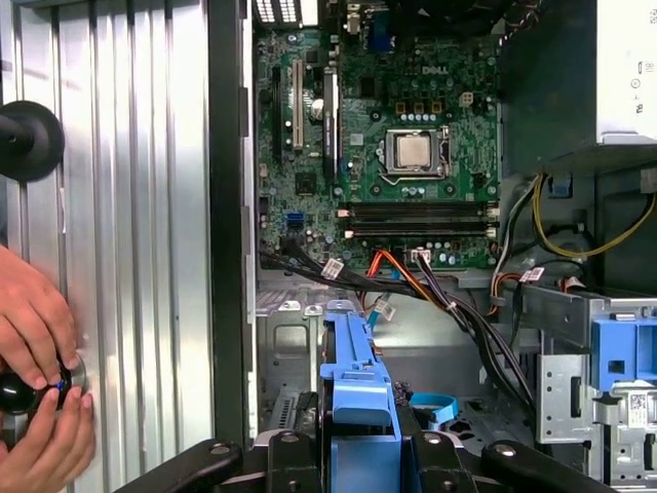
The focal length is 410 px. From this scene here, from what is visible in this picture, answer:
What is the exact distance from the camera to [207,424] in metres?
0.436

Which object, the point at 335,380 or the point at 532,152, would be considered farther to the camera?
the point at 532,152

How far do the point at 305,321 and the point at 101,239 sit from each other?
23.6cm

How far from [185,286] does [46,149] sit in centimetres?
20.3

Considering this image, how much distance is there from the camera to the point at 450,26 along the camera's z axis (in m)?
0.342

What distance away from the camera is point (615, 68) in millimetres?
270

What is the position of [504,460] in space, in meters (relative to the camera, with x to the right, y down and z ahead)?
(0.044, 0.053, 0.101)

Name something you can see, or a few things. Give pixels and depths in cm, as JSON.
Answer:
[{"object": "disk", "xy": [354, 391], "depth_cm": 12.8}]

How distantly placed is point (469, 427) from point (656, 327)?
188 millimetres

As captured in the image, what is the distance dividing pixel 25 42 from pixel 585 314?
22.89 inches

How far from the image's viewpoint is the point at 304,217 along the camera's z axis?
0.410 metres

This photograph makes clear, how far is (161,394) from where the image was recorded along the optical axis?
0.437 metres

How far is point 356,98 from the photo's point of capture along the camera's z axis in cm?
41.0

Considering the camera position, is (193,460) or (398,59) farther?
(398,59)

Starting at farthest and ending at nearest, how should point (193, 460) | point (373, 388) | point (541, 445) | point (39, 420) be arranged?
point (39, 420)
point (541, 445)
point (373, 388)
point (193, 460)

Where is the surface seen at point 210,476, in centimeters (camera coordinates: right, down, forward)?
(-2.8, 5.3, 9.5)

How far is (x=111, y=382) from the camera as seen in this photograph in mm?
436

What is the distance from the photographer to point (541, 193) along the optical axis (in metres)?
0.422
